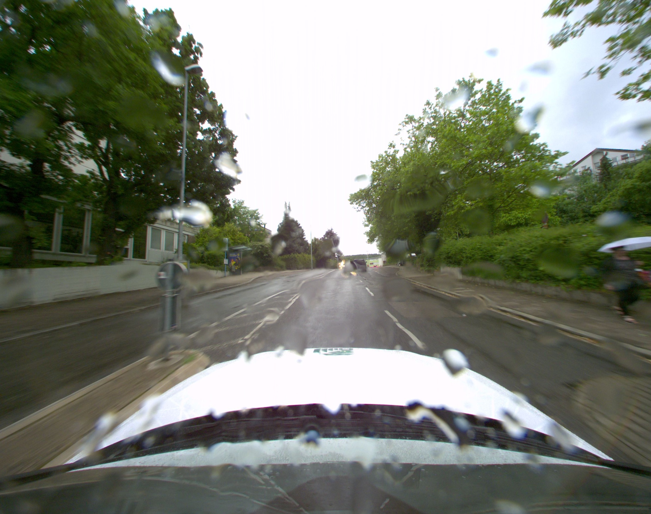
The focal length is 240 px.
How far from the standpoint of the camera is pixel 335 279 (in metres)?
18.6

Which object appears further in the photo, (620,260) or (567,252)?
(567,252)

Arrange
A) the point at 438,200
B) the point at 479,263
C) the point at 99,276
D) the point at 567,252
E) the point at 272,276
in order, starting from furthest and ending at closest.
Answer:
the point at 272,276, the point at 438,200, the point at 479,263, the point at 99,276, the point at 567,252

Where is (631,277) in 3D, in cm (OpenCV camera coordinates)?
(633, 45, 511)

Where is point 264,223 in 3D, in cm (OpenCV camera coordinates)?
(-1018, -496, 3772)

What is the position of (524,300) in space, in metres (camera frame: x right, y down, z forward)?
(5.96, 1.37, 7.45)

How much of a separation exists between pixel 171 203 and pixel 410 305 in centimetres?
1381

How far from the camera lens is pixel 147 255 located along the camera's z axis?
65.8 feet

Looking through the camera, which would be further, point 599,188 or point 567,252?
point 599,188

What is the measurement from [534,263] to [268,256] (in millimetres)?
30634

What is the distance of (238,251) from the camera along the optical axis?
81.6ft

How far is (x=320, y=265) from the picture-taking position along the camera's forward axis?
221 feet

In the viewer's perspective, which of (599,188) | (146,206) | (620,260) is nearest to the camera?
(620,260)

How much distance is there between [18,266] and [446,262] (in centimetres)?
2026

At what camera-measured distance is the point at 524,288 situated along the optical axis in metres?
9.10

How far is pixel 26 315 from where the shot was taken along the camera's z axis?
6.81 metres

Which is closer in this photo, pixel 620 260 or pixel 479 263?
pixel 620 260

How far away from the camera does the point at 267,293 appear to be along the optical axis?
37.7 feet

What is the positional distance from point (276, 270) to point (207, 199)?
872 inches

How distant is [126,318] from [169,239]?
18.5 meters

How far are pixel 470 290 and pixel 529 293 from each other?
1921mm

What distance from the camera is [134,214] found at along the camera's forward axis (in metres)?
12.6

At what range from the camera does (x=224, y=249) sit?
2201 centimetres
